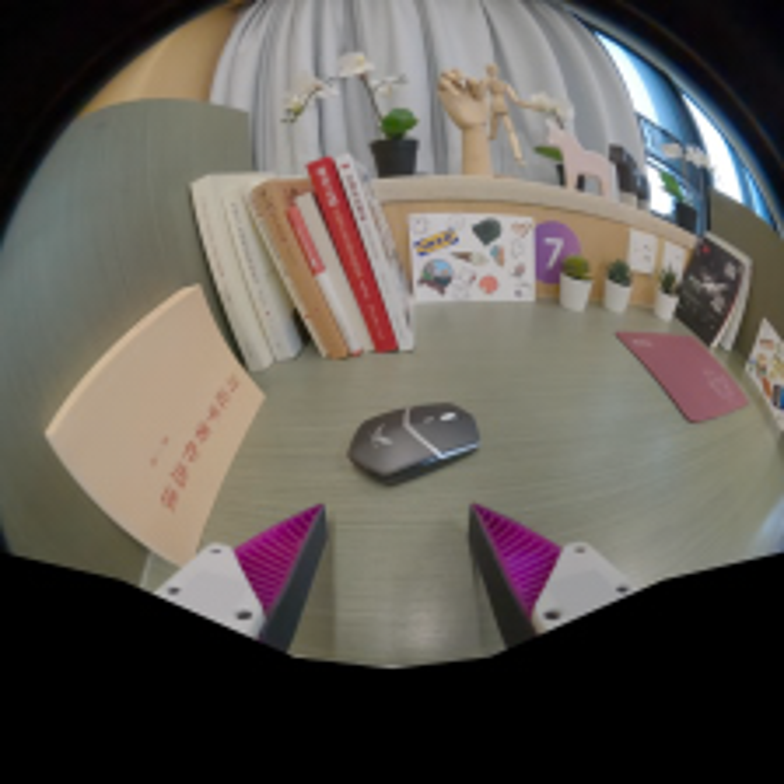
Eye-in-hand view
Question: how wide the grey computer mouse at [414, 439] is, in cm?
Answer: ~5.3 cm

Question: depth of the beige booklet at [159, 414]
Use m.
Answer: ~0.188 m

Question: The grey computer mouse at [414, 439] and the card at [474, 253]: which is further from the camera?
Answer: The card

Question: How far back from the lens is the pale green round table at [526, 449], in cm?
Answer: ~24.0 cm

